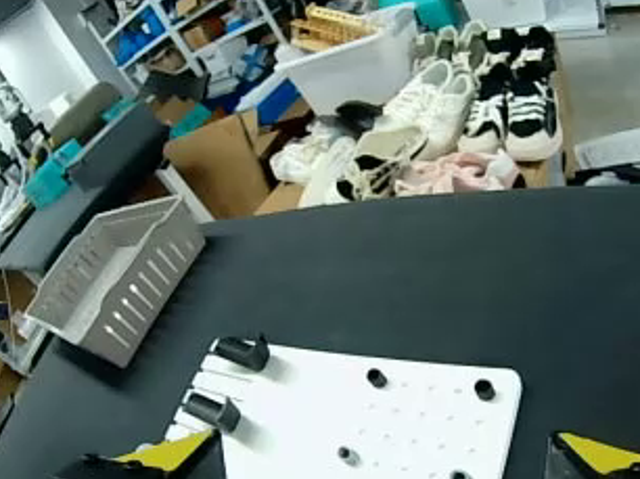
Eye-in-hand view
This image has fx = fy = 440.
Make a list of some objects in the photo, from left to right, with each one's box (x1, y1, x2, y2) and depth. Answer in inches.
gray plastic basket: [25, 197, 205, 366]; 17.6 in
cardboard box: [165, 115, 270, 220]; 63.0 in
cardboard box: [182, 17, 224, 50]; 130.1 in
cardboard box: [255, 184, 303, 215]; 42.9 in
white plastic bin: [276, 4, 418, 115]; 44.8 in
white sneaker: [324, 126, 425, 205]; 33.1 in
white sneaker: [374, 61, 454, 130]; 37.6 in
white sneaker: [416, 73, 477, 159]; 36.2 in
black sneaker: [458, 63, 512, 155]; 33.3 in
black sneaker: [504, 71, 563, 163]; 30.6 in

